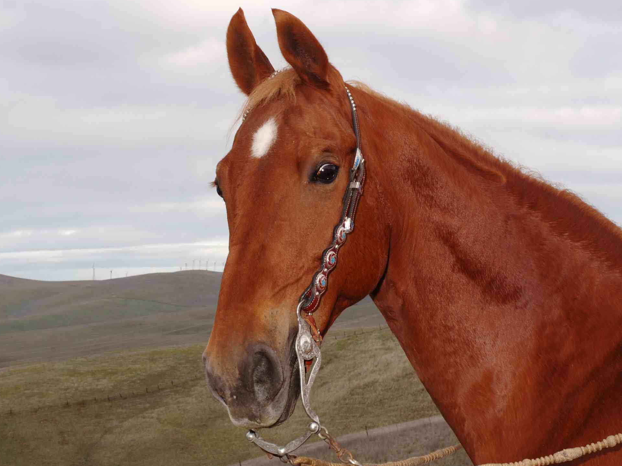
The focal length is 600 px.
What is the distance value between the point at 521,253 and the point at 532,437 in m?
0.84

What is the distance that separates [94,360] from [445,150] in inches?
1645

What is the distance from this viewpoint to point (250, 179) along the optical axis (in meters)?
2.62

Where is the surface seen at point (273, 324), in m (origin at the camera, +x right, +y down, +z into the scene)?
(-0.15, 0.38, 2.49)

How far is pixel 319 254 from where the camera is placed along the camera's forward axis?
8.50ft

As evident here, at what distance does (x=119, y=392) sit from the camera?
34310 millimetres

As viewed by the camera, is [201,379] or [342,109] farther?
[201,379]

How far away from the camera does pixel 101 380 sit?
3594cm

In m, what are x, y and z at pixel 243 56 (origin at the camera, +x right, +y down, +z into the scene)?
(-0.36, -0.95, 3.31)

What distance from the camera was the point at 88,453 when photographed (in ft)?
89.6

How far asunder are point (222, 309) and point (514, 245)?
138 centimetres

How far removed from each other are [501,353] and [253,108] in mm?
1620

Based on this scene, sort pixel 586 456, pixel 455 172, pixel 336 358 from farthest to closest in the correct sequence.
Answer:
pixel 336 358, pixel 455 172, pixel 586 456

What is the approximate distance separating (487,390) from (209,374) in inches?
49.4

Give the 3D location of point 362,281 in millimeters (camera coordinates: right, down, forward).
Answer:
(234, 217, 2690)

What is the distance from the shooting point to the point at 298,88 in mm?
2814

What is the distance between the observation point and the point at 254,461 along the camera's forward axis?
1751cm

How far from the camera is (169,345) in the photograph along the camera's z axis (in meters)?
52.1

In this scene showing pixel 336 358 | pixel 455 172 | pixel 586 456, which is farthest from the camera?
pixel 336 358

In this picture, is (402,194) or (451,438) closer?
(402,194)

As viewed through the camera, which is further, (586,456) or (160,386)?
(160,386)

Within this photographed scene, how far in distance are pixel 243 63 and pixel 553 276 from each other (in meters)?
1.96

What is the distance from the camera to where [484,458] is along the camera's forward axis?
2684mm
